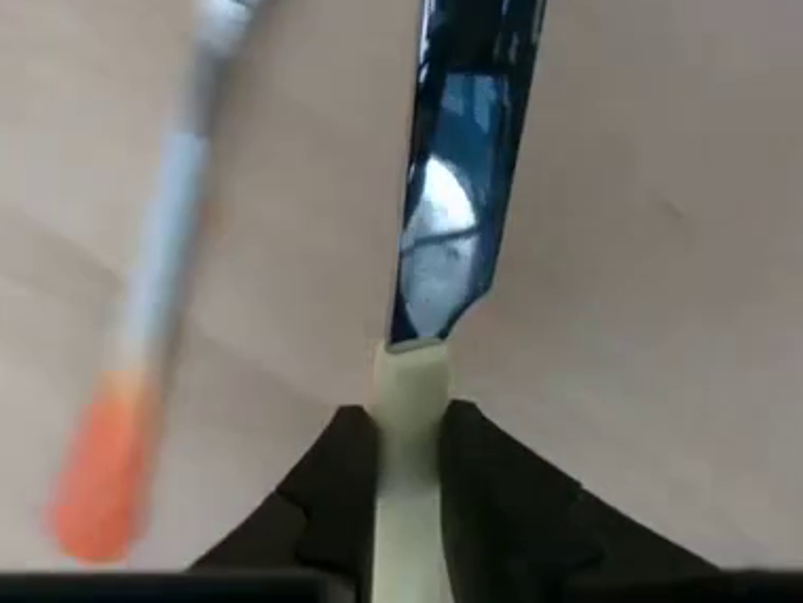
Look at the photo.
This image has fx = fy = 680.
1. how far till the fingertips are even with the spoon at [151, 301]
approx. 2.7 cm
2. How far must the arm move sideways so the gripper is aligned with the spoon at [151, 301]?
left: 4.5 cm
